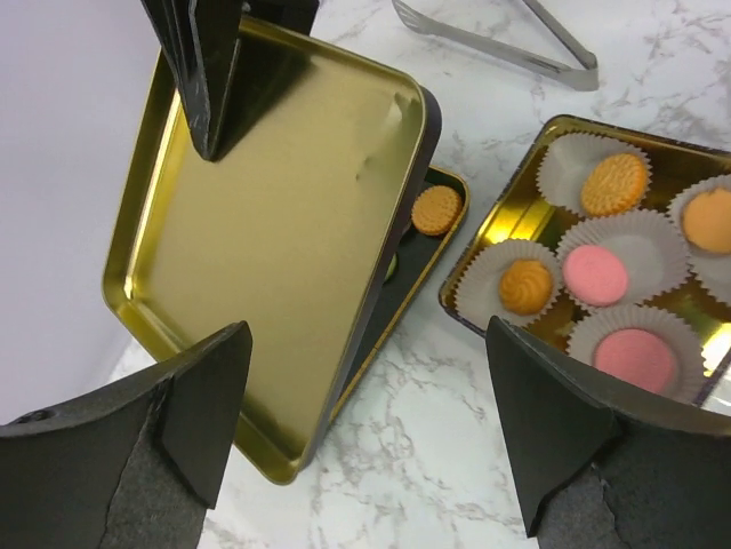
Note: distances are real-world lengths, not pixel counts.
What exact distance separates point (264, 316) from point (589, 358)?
0.699ft

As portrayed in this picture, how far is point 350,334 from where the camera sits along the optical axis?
0.184 meters

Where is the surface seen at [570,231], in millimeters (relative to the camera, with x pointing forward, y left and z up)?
(317, -141, 32)

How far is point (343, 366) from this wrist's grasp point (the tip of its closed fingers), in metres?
0.048

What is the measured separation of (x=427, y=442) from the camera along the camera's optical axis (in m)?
0.359

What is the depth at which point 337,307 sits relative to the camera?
19.0 cm

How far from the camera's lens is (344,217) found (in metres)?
0.183

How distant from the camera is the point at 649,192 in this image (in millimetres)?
303

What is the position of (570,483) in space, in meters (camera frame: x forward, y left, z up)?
(0.087, -0.039, -0.041)

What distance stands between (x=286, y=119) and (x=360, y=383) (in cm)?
27.3

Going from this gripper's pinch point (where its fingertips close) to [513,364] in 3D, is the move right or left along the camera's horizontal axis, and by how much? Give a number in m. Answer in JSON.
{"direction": "right", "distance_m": 0.040}

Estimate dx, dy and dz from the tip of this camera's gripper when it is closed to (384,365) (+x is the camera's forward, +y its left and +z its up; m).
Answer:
(0.255, -0.013, -0.061)

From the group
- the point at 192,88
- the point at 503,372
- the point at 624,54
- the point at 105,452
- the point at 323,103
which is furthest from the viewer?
the point at 624,54

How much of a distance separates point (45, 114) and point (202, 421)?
57.3cm

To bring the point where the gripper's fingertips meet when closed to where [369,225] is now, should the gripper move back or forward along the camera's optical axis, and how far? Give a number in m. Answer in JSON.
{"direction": "forward", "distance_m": 0.027}

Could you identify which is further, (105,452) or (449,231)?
(449,231)

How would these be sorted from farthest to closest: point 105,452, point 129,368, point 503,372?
point 129,368
point 503,372
point 105,452

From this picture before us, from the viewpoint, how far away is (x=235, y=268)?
0.228 m

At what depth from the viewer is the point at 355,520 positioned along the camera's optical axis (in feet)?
1.214

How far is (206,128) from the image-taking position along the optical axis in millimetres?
217

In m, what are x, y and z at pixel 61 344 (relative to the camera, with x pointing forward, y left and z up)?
(0.612, 0.430, -0.094)

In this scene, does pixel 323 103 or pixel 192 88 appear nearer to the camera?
pixel 323 103

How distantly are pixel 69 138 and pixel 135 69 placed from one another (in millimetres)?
119

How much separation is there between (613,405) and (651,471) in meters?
0.017

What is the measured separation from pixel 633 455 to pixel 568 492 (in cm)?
2.8

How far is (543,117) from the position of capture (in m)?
0.399

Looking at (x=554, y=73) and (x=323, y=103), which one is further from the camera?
(x=554, y=73)
